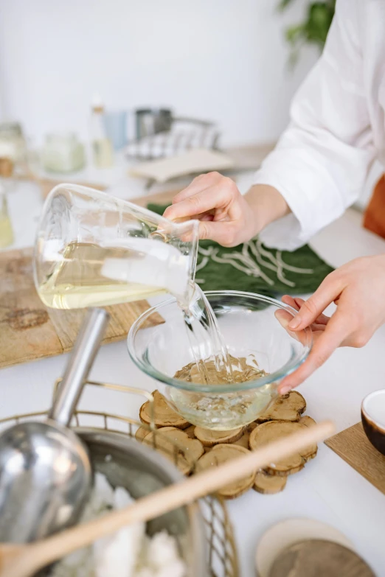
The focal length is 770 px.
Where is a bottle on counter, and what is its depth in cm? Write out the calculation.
Location: (99, 136)
Opposite edges: (95, 96), (103, 167)
Apparent size = sqrt((103 - 95)^2 + (167 - 96)^2) = 71 px
Actual size ≈ 14.2 cm
Depth = focal length * actual size / apparent size = 770 * 14.2 / 71 = 154.0 cm
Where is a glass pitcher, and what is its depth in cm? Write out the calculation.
Location: (109, 250)
Opposite edges: (37, 243), (195, 261)
Apparent size = sqrt((195 - 37)^2 + (261 - 243)^2) = 159 px
Actual size ≈ 14.7 cm
Depth = focal length * actual size / apparent size = 770 * 14.7 / 159 = 71.2 cm
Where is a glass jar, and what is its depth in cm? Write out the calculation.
Location: (63, 153)
Opposite edges: (42, 150), (85, 157)
Apparent size = sqrt((85 - 42)^2 + (157 - 150)^2) = 44 px
Actual size ≈ 8.3 cm
Depth = focal length * actual size / apparent size = 770 * 8.3 / 44 = 145.3 cm
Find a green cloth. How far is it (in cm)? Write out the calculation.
Location: (257, 267)
Opposite edges: (147, 207), (323, 278)
Apparent size = sqrt((323 - 147)^2 + (278 - 207)^2) = 190 px
Actual size ≈ 25.9 cm
Depth = focal length * actual size / apparent size = 770 * 25.9 / 190 = 105.0 cm
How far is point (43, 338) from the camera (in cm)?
85.8
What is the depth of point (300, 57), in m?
1.946
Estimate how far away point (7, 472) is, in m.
0.600
